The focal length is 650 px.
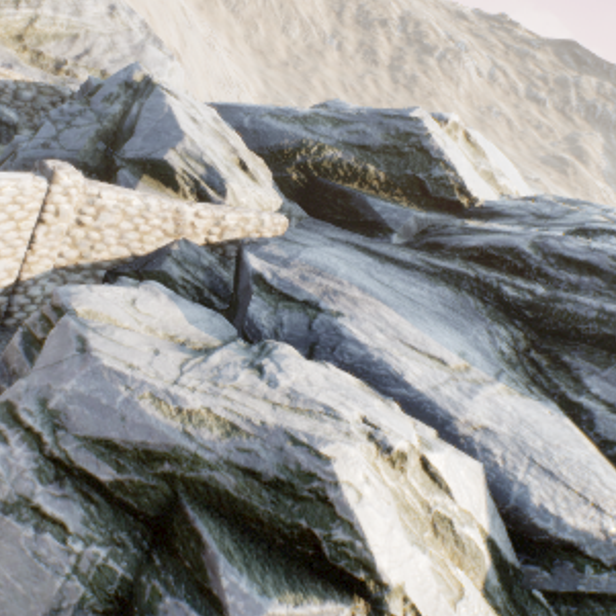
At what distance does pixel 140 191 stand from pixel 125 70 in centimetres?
535

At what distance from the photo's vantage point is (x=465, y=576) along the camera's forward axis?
780 centimetres

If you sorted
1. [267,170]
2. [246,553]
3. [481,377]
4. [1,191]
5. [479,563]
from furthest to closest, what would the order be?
[267,170]
[481,377]
[1,191]
[479,563]
[246,553]

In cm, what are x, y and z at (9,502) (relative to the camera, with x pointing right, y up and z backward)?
(-293, -183, -659)

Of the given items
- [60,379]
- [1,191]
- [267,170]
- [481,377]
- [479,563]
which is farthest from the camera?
[267,170]

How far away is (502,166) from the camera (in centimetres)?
2438

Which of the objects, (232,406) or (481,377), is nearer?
(232,406)

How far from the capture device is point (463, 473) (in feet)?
28.0

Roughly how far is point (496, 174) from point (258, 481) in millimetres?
18963

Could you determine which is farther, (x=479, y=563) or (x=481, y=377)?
(x=481, y=377)

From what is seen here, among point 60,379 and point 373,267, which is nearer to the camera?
point 60,379

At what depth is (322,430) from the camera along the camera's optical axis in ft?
24.0

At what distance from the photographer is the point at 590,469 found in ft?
31.4

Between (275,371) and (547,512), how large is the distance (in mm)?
3687

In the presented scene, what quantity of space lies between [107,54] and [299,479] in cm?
2302

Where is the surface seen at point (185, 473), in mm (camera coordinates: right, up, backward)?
(-1239, -1573, -6759)

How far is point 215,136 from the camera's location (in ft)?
54.7

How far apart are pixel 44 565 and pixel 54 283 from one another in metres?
7.16

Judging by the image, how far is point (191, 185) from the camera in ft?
49.1

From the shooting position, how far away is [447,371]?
11.2 m

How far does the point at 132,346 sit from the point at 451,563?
444 cm

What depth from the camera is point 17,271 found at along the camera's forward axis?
467 inches

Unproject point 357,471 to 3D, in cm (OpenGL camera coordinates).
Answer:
(46, -155, -688)
